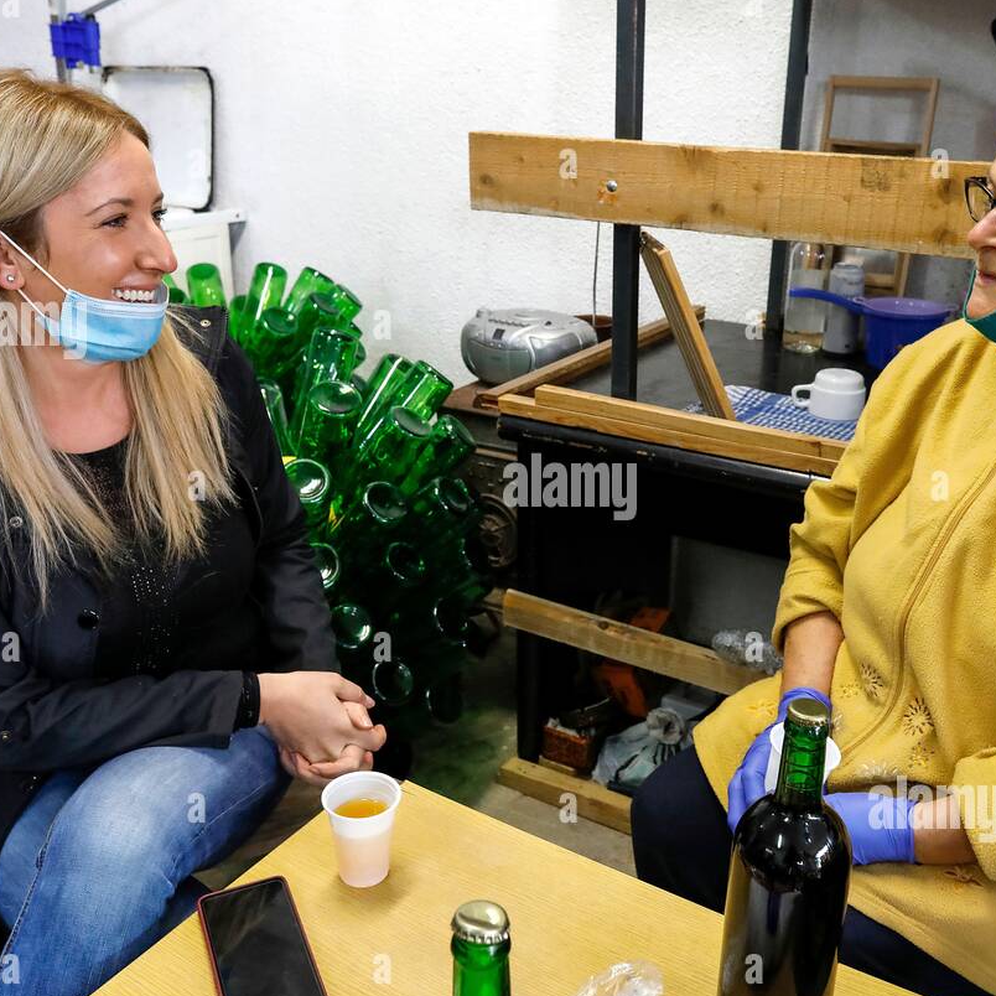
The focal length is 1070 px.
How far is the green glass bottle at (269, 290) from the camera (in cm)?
246.7
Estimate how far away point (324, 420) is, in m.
2.070
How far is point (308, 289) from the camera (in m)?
2.514
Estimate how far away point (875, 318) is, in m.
2.049
